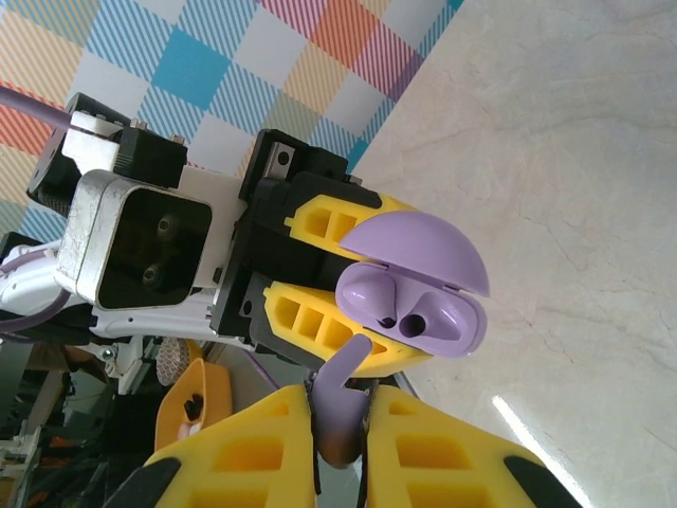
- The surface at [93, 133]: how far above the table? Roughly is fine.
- Roughly 0.39 meters.
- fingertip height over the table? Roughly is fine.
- Roughly 0.33 meters.
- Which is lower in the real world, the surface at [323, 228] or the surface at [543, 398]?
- The surface at [543, 398].
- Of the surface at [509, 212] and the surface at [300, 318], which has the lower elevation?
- The surface at [509, 212].
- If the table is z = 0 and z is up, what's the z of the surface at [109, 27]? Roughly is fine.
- Roughly 0.40 meters.
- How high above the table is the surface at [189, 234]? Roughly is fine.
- Roughly 0.35 meters.
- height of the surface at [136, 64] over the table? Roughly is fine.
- Roughly 0.36 meters.
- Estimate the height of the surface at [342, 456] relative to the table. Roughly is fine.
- Roughly 0.33 meters.
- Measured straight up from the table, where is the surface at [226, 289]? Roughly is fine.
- Roughly 0.33 meters.
